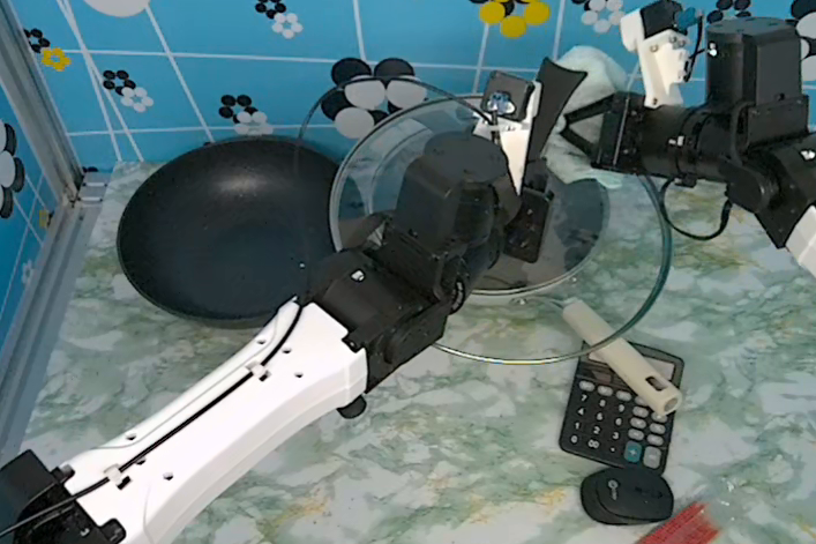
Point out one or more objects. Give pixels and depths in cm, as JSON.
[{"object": "black calculator", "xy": [611, 400], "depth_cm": 97.5}]
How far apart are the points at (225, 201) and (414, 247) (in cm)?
68.6
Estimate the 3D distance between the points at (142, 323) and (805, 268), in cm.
78.9
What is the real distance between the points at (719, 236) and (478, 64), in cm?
52.5
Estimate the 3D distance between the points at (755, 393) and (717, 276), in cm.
17.5
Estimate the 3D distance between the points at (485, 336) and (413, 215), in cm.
53.9
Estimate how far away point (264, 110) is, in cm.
119.0
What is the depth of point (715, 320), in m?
1.08
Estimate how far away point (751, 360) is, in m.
1.03
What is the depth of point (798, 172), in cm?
57.1
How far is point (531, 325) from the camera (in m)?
1.07
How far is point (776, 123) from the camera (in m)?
0.62
